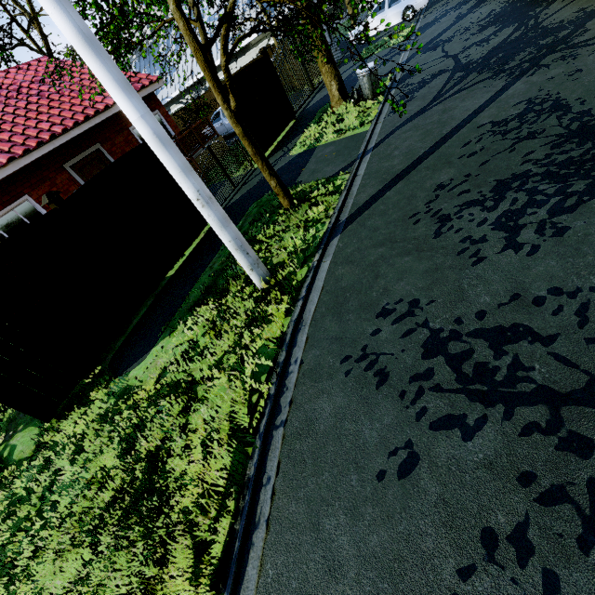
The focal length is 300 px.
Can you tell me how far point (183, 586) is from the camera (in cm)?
252

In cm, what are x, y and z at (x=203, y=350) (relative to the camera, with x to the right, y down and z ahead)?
(-150, 84, 474)

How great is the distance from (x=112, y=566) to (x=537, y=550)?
11.8ft

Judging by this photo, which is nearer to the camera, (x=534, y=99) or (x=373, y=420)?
(x=373, y=420)

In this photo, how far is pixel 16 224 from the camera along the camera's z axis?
9.23 m

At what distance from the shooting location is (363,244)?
470 cm

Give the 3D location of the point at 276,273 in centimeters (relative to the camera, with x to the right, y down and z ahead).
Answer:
(-35, -40, 504)

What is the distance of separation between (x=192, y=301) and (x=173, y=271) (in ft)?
7.14

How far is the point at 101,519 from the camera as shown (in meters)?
3.38

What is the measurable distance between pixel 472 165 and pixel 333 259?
8.77ft

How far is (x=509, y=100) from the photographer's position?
18.4ft

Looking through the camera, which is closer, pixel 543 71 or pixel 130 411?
pixel 130 411

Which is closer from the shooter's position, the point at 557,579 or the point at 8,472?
the point at 557,579

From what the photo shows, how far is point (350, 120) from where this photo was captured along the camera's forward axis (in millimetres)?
8922

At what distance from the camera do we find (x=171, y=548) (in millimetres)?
2758

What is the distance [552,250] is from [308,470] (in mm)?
3324

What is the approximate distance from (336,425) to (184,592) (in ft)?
6.05

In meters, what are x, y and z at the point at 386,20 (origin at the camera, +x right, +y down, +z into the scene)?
(5.08, -15.83, 17.03)

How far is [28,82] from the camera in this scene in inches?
470

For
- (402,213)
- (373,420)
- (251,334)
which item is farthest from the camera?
(402,213)

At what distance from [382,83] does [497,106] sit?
143 inches

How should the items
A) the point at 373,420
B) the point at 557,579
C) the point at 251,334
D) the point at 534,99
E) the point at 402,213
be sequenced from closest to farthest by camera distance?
1. the point at 557,579
2. the point at 373,420
3. the point at 251,334
4. the point at 402,213
5. the point at 534,99

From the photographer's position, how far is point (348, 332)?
3648 millimetres
